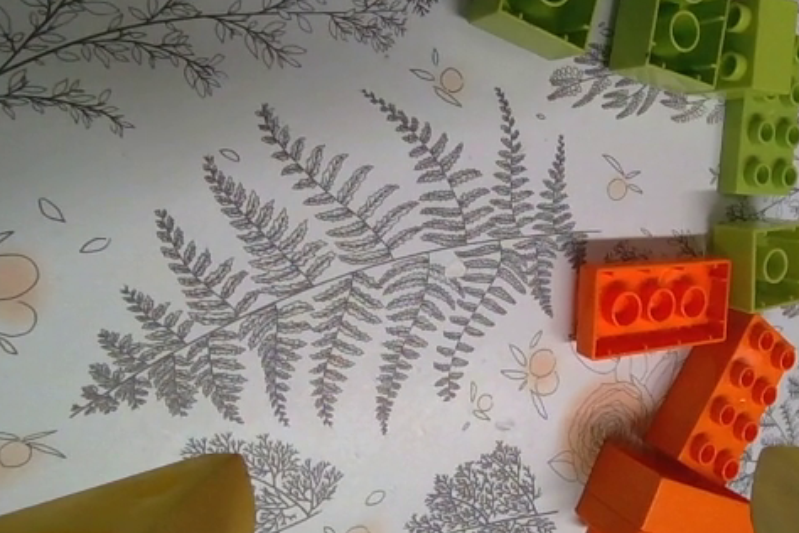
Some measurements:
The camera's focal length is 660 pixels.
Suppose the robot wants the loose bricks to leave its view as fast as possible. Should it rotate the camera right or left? left
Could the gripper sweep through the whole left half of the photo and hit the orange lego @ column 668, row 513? no
